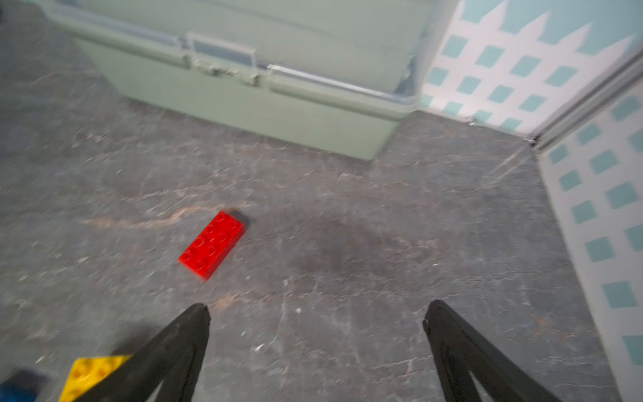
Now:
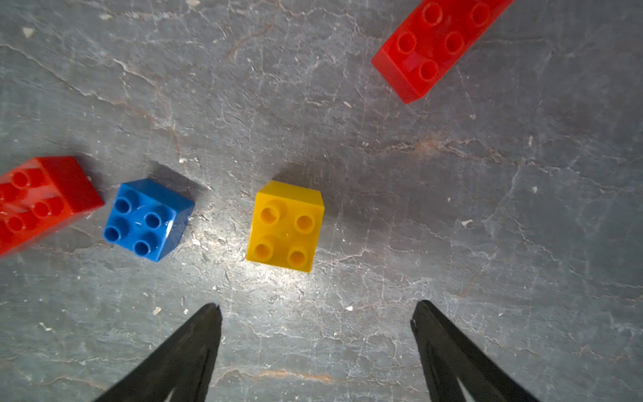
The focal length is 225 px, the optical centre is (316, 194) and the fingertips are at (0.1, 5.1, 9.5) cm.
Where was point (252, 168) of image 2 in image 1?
[97, 349]
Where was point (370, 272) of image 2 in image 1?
out of view
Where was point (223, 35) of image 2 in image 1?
[96, 271]
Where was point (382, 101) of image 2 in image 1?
[192, 283]
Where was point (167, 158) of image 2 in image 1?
[30, 359]
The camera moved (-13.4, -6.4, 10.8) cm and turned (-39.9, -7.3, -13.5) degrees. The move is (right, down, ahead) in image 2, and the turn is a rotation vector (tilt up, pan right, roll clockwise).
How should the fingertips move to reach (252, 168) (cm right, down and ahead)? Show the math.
Same point in image 1: (97, 349)
Lens distortion: small
With the camera's turn undone = (97, 349) rotated by (39.9, 7.3, 13.5) degrees = (160, 129)
Disparity in x = 160 - 252 = -92 px
Pixels from centre = 160 - 316 = -156 px
Depth = (focal length · move right - pixels from centre · move ahead) / disparity = (225 · (-13.4) - (-156) · 10.8) / (-92) = (-3015 - (-1684.8)) / (-92) = -1330.2 / (-92) = 14.5 cm
Right of the camera = (x - centre x) · depth / focal length = (252 - 316) · 14.5 / 225 = -4.1 cm
Down from the camera = (y - centre y) · depth / focal length = (168 - 194) · 14.5 / 225 = -1.7 cm
From the fingertips = (right, down, depth) - fingertips = (-4.1, -1.7, 14.5) - (0.1, 5.1, 9.5) = (-4.2, -6.8, 5.0) cm
Between the fingers? no
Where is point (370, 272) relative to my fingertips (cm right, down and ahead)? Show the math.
Same point in image 1: out of view, so can't triangulate
Depth ≈ 15.2 cm
Right of the camera ≈ 3.6 cm
Down from the camera ≈ 4.9 cm
From the fingertips = (right, down, depth) - fingertips = (3.6, 4.9, 15.2) - (0.1, 5.1, 9.5) = (3.5, -0.2, 5.7) cm
Between the fingers? no
